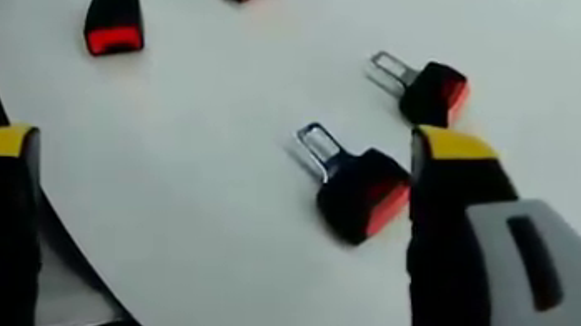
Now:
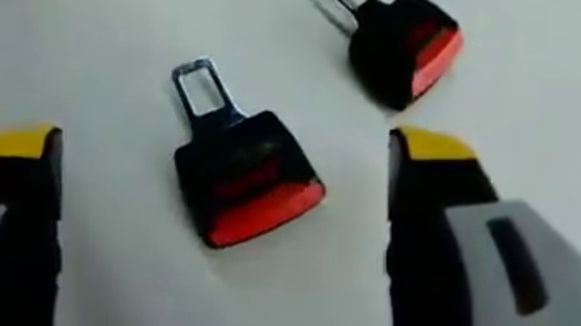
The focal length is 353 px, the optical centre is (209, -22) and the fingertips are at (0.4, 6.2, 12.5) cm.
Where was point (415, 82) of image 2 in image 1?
[448, 119]
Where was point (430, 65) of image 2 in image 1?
[456, 106]
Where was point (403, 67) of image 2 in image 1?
[442, 111]
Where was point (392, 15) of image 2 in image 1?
[425, 78]
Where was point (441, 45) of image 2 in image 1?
[459, 94]
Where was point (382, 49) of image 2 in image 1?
[426, 101]
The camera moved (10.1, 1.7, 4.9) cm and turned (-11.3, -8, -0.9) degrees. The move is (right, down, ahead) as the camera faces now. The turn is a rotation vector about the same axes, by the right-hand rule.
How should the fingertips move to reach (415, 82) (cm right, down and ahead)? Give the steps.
Same point in image 1: (448, 119)
Lens distortion: too large to triangulate
Depth ≈ 13.1 cm
Right of the camera ≈ 9.0 cm
Down from the camera ≈ 4.6 cm
From the fingertips = (right, down, depth) - fingertips = (9.0, 4.6, 13.1) - (0.4, 6.2, 12.5) = (8.6, -1.6, 0.6) cm
Is that point where the fingertips would close? no
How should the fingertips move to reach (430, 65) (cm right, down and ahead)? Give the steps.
Same point in image 1: (456, 106)
Lens distortion: too large to triangulate
Depth ≈ 13.2 cm
Right of the camera ≈ 9.9 cm
Down from the camera ≈ 3.9 cm
From the fingertips = (right, down, depth) - fingertips = (9.9, 3.9, 13.2) - (0.4, 6.2, 12.5) = (9.5, -2.3, 0.7) cm
Is that point where the fingertips would close? no
